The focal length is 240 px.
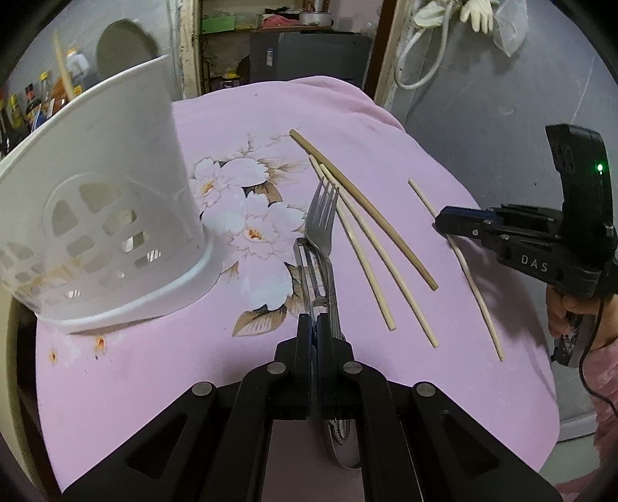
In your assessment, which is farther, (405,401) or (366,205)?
(366,205)

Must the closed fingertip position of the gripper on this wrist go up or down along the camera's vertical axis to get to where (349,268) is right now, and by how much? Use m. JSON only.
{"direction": "up", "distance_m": 0.029}

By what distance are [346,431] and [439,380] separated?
0.069m

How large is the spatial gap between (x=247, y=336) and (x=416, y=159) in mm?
272

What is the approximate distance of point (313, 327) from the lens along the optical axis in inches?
4.49

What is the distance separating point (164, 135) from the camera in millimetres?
70

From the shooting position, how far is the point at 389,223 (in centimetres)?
19.2

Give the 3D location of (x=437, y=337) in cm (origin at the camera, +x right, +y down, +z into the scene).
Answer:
(8.7, 5.2, 13.9)

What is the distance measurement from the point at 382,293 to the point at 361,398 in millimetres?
99

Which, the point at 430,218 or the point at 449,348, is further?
the point at 430,218

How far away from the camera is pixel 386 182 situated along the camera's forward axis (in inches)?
8.79

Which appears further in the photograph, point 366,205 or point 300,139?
point 300,139

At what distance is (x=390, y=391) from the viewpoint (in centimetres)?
6.4

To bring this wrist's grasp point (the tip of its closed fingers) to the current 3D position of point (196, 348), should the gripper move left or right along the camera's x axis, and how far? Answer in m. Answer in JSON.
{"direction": "left", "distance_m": 0.067}

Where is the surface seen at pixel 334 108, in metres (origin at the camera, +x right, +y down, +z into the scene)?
(0.037, -0.237, 0.313)

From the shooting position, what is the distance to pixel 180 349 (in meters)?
0.119

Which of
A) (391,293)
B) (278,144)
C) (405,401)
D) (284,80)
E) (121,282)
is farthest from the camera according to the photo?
(284,80)

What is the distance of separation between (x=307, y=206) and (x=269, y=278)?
76 millimetres

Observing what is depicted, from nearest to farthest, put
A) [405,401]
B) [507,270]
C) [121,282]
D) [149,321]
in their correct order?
[405,401] < [121,282] < [149,321] < [507,270]

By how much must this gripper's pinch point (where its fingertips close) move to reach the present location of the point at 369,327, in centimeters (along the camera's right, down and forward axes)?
(3.7, 0.7, 1.0)

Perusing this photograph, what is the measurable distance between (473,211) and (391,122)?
22.6 centimetres

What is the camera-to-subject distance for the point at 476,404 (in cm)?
11.1

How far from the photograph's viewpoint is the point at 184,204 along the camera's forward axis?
0.099m

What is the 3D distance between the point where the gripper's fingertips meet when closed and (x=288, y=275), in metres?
0.037

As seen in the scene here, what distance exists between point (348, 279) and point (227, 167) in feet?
0.525

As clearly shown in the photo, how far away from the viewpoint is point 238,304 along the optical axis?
138mm

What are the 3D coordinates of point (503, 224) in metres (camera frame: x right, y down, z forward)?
(0.165, -0.031, 0.151)
